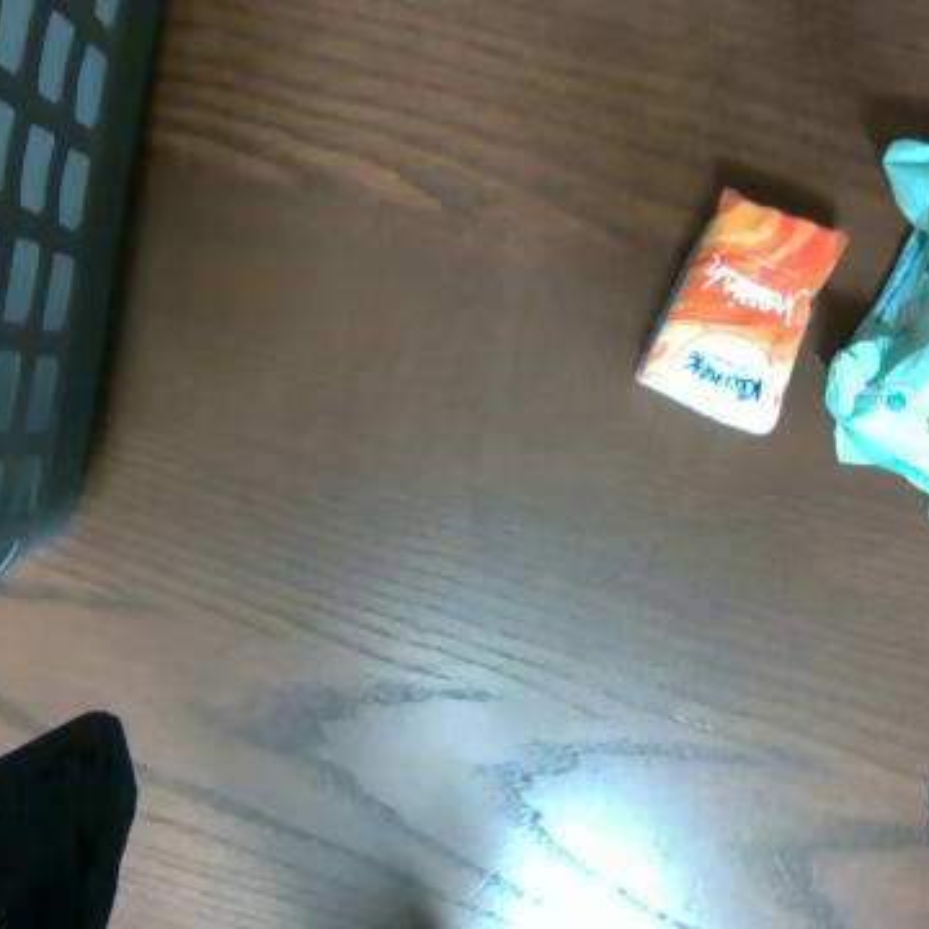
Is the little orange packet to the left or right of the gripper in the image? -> right
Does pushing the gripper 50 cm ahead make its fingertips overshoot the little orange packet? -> Yes
